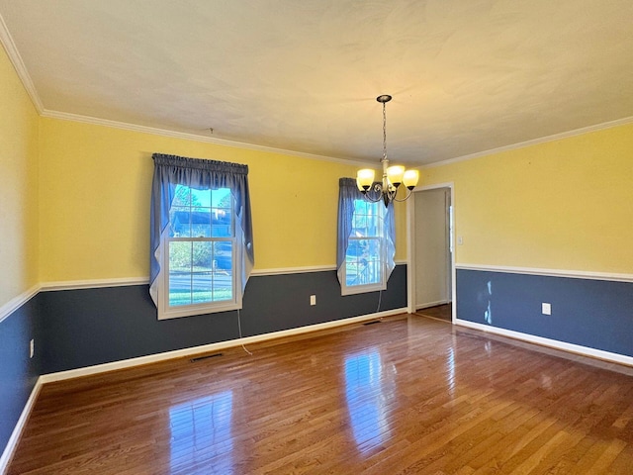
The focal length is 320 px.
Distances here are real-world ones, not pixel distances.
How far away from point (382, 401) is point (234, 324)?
206 centimetres

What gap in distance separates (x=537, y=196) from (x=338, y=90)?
9.69ft

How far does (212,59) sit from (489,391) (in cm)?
333

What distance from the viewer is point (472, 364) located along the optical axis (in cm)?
331

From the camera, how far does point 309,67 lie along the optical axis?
223 centimetres

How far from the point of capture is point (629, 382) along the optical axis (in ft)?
9.43

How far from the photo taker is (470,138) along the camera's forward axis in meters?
3.82

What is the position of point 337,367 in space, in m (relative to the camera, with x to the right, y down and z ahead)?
(0.22, 1.32, 3.29)

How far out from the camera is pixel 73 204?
3.08m

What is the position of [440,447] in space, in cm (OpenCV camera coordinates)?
(78, 132, 203)

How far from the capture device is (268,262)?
421 centimetres

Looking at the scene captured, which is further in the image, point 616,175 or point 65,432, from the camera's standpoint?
point 616,175

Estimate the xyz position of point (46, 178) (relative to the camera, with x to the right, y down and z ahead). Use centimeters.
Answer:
(-247, -54, 296)

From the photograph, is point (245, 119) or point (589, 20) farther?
point (245, 119)

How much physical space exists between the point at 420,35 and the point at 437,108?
1.17 metres

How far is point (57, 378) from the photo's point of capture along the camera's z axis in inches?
118

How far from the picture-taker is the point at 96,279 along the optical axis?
318cm

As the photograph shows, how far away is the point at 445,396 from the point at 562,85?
2628 millimetres

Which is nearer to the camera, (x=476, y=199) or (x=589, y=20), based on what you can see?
(x=589, y=20)

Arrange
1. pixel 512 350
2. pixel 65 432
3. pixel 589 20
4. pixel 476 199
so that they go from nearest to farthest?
pixel 589 20, pixel 65 432, pixel 512 350, pixel 476 199

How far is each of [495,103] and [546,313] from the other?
263 cm

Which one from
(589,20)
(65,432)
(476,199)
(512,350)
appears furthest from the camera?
(476,199)

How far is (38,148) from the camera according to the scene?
9.43 feet
